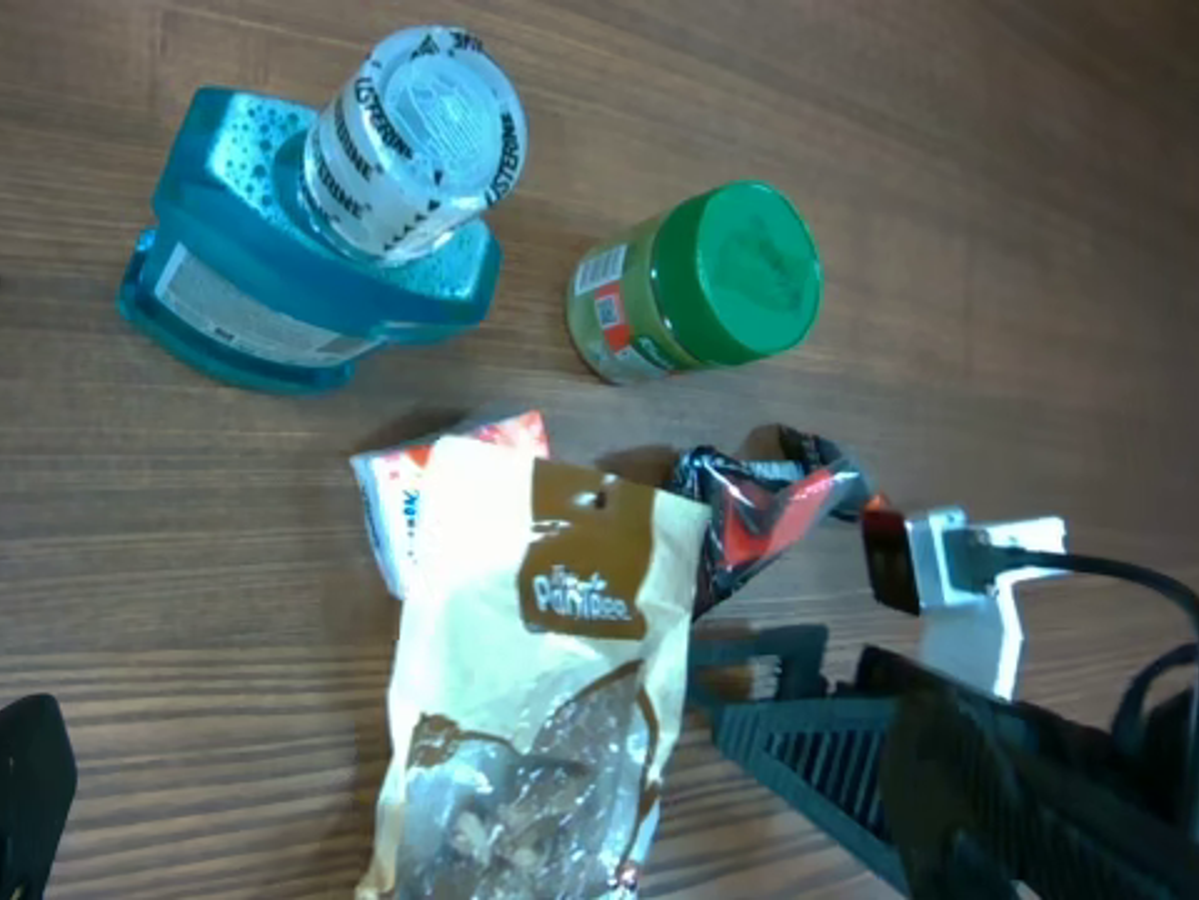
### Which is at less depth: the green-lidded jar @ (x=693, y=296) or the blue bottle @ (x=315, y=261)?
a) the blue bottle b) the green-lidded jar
a)

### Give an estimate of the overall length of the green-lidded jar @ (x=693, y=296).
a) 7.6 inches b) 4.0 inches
b)

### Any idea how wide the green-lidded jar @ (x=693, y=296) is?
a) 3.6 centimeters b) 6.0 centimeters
b)

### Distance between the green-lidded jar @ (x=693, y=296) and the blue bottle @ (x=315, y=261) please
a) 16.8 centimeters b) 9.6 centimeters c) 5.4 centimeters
a)

